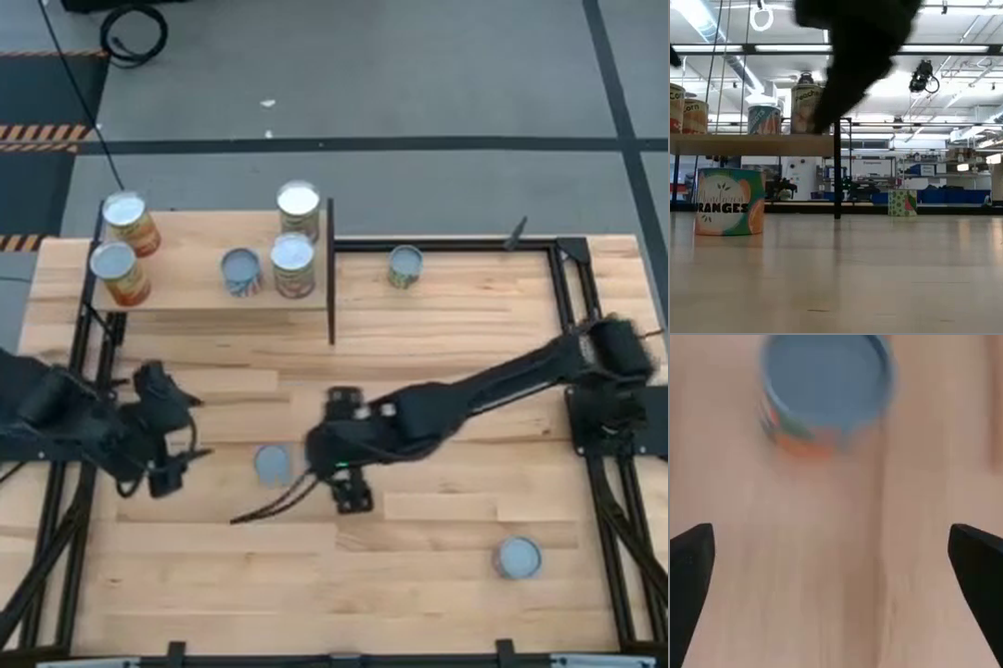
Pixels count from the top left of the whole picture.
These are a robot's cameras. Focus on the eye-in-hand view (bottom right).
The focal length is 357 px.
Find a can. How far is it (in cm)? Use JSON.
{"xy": [824, 380], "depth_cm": 16.9}
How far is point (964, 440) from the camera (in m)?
0.233
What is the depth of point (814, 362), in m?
0.170
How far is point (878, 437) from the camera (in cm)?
22.4
